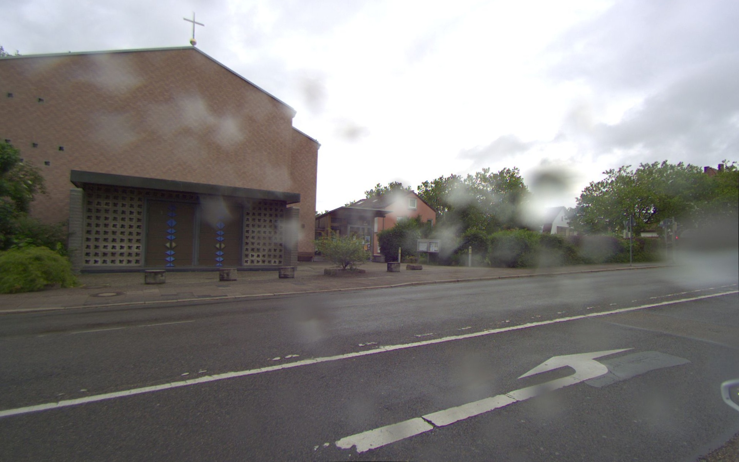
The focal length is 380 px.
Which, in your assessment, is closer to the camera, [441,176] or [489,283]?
[489,283]

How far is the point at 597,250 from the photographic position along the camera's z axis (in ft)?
85.1

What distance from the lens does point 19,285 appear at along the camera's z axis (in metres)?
10.2

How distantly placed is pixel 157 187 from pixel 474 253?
17561mm

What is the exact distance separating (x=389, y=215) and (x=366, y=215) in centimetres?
2249

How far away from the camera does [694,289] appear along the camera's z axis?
1081 cm

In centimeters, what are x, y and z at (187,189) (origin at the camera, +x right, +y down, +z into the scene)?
(-885, -202, 1811)

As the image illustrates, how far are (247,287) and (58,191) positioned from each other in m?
13.9

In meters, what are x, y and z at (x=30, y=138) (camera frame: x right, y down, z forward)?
(-16.23, -4.37, 17.96)

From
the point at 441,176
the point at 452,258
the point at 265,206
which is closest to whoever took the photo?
the point at 265,206

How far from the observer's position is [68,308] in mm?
8371

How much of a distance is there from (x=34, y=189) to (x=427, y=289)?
17.3m

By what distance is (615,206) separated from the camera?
48.0 meters

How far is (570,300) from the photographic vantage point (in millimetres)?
8851

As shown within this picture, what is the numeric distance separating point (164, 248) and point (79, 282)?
6594 millimetres

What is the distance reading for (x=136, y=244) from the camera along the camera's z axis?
17.2m

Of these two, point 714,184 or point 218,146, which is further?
point 714,184

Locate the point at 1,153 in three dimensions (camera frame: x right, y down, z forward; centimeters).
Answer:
(-1285, -266, 1313)

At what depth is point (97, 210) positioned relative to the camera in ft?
53.7

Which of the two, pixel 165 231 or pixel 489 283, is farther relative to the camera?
pixel 165 231

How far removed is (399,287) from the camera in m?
11.8

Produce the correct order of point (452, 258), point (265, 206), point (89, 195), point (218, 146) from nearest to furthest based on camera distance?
point (89, 195) < point (265, 206) < point (218, 146) < point (452, 258)

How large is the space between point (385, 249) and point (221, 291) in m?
20.7
